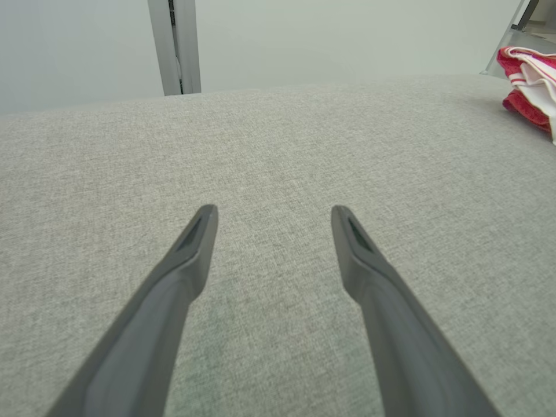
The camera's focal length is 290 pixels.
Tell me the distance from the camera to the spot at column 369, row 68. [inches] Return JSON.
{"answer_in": 27.7}

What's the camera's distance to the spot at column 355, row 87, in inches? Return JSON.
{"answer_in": 13.0}

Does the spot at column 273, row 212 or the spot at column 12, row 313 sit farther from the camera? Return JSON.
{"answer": "spot at column 273, row 212"}

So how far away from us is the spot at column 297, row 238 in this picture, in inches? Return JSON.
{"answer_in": 6.0}

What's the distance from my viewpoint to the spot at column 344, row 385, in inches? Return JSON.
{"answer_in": 4.3}

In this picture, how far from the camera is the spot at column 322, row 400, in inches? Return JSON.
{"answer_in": 4.1}

